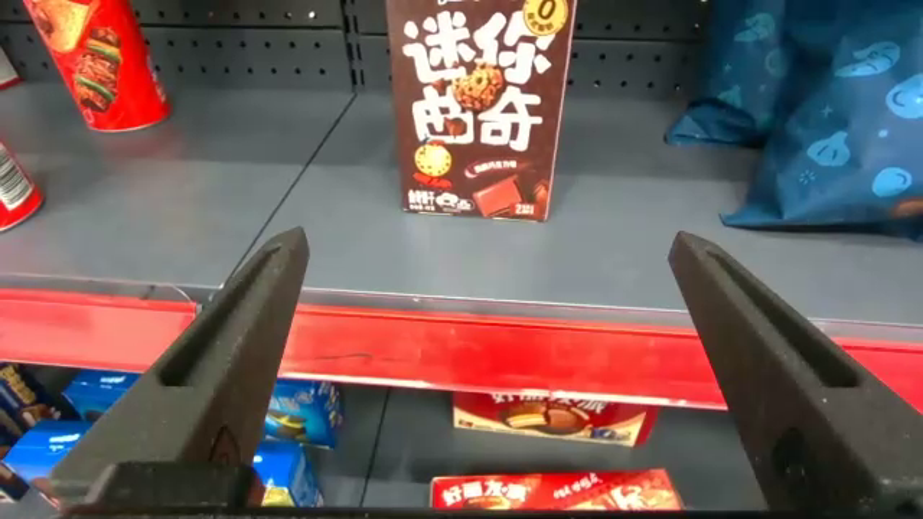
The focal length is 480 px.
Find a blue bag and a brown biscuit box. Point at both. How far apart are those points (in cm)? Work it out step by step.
Blue bag: pixel (841, 166), depth ~ 25.8 cm
Brown biscuit box: pixel (479, 51), depth ~ 23.9 cm
Difference across the image ~ 20.6 cm
Depth difference = 25.8 - 23.9 = 1.9 cm
Distance = sqrt(difference across the image**2 + depth difference**2) = sqrt(20.6**2 + 1.9**2) = 20.7 cm
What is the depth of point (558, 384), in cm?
24.3
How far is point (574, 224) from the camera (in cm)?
30.3
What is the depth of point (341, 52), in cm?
45.6
